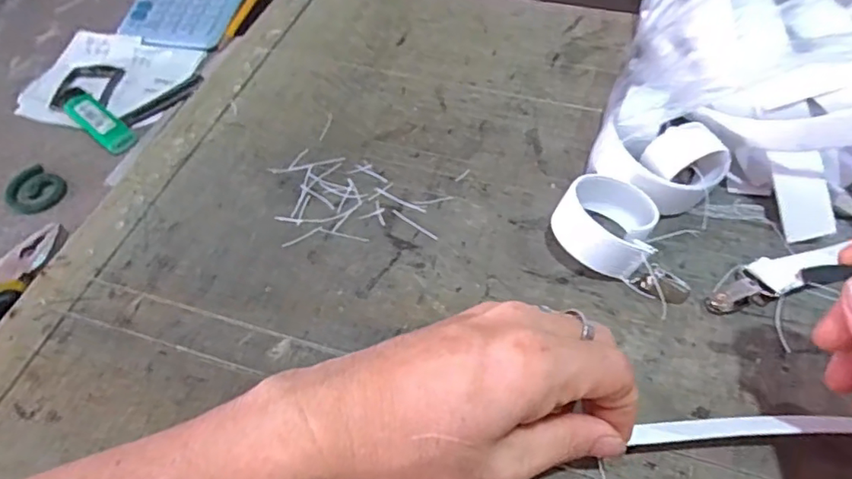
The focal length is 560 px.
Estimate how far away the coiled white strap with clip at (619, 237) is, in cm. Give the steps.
Opposite edges: (549, 225), (689, 287)
Actual size: about 8.8 cm
Apparent size = sqrt((689 - 549)^2 + (287 - 225)^2) = 153 px
Depth = focal length * actual size / apparent size = 560 * 8.8 / 153 = 32.2 cm
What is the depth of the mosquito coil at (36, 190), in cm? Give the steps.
Opposite edges: (5, 189), (67, 189)
Actual size: about 4.6 cm
Apparent size = 67 - 5 = 62 px
Depth = focal length * actual size / apparent size = 560 * 4.6 / 62 = 41.5 cm
